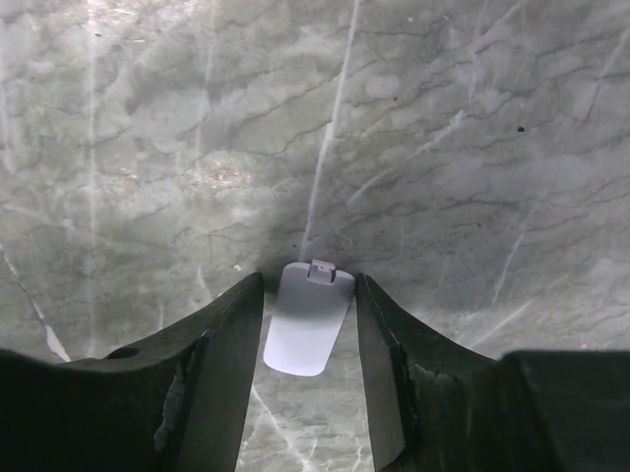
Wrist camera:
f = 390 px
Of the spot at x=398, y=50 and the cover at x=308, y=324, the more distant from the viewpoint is the cover at x=308, y=324.
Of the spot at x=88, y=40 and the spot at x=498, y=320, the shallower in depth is the spot at x=88, y=40.
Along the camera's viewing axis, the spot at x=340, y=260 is 5.7 in out.
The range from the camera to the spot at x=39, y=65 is 4.6 in.
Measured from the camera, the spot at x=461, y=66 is 4.4 in away.
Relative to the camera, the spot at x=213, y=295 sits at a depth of 6.2 in.
